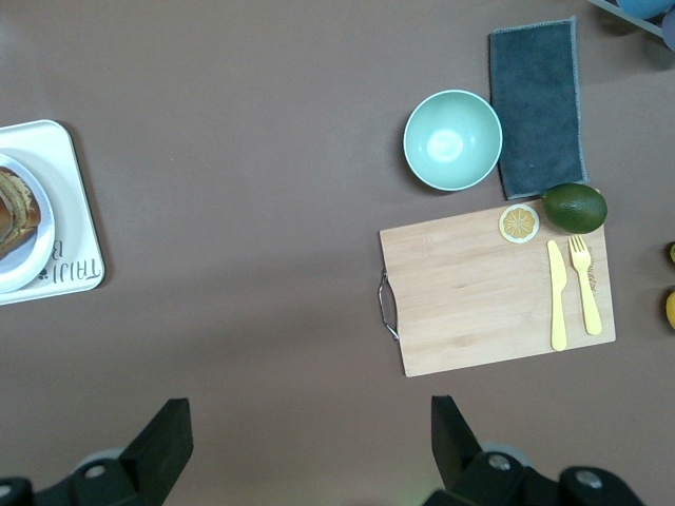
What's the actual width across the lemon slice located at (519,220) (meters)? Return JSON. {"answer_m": 0.058}
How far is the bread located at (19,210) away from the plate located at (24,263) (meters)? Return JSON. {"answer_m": 0.112}
